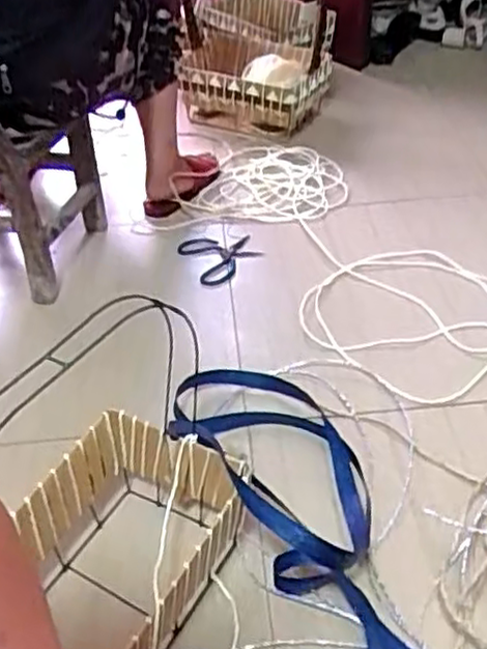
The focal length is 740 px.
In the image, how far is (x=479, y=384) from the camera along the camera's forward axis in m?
1.190

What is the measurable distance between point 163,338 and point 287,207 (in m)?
0.515

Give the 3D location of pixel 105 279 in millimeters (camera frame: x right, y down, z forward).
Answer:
(-290, -94, 1540)

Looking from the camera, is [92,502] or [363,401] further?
[363,401]

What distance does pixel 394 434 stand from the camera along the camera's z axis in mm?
1120

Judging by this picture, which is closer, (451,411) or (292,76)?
(451,411)

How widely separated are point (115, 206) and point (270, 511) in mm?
1083

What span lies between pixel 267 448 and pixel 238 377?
14.0cm

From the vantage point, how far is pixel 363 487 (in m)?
1.028

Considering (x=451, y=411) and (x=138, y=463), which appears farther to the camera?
(x=451, y=411)

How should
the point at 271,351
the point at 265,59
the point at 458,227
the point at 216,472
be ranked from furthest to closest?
the point at 265,59 → the point at 458,227 → the point at 271,351 → the point at 216,472

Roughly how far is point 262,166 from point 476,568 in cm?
102.7

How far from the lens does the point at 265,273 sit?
4.663 feet

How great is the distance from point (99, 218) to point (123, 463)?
2.292 ft

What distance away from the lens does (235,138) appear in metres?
1.906

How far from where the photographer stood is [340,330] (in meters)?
1.288

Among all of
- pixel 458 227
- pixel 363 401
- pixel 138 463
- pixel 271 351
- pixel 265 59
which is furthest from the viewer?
pixel 265 59

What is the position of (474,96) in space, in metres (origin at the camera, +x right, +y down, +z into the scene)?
(0.578, -0.570, 1.890)

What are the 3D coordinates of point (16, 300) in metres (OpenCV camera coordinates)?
(-0.460, -0.049, 1.483)

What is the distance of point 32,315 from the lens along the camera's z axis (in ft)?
4.850

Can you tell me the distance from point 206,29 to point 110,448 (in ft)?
4.897

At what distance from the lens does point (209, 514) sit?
3.365ft

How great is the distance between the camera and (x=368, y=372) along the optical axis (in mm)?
1210
